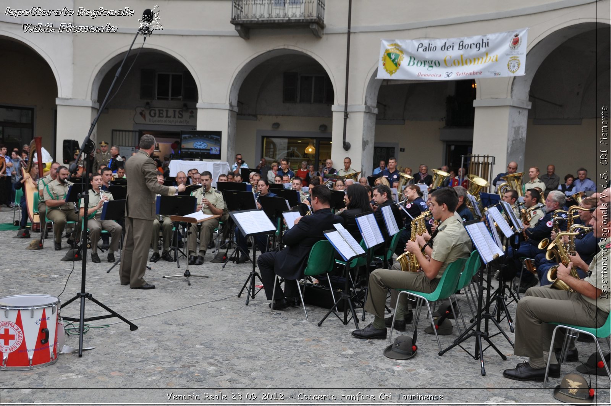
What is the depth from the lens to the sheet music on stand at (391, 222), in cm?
689.8
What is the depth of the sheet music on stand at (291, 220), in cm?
694.9
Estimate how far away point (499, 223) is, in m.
5.742
